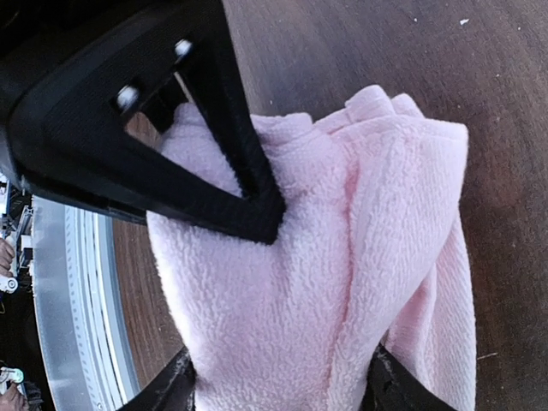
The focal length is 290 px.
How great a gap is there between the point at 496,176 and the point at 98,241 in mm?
308

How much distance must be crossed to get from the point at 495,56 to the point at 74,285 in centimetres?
42.2

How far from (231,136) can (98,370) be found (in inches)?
12.60

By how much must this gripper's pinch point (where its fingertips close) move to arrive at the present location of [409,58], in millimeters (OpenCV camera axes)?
(52, -114, 8)

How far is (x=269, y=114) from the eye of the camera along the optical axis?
5.47 inches

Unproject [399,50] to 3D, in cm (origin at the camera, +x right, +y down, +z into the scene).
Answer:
(5.1, -6.4, 10.3)

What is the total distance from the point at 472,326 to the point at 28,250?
0.832 m

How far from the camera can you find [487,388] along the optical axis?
7.0 centimetres

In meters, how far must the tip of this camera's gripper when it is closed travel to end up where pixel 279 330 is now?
0.024

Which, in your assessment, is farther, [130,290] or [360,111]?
[130,290]

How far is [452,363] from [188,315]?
0.083 meters

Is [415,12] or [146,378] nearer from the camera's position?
[415,12]

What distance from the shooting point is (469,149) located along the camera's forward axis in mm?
86

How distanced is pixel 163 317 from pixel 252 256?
0.130m

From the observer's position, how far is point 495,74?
8.0cm

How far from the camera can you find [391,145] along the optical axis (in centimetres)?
7.7

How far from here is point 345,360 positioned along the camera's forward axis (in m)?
0.074

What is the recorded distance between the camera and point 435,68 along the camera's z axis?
9.4 cm

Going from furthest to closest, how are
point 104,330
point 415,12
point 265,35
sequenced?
point 104,330 → point 265,35 → point 415,12

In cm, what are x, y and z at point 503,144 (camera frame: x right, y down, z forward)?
(7.8, -2.1, 7.8)

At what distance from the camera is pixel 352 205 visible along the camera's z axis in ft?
0.281

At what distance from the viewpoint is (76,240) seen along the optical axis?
28.7 centimetres

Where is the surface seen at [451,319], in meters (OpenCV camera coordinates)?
(0.055, 0.037, 0.076)

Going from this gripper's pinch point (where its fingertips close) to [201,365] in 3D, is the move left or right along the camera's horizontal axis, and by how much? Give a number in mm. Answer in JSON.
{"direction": "left", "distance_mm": 24}

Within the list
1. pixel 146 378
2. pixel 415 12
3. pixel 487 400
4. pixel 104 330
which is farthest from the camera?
pixel 104 330

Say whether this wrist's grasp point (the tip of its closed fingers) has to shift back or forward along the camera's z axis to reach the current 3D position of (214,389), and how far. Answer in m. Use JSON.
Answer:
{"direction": "back", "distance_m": 0.019}
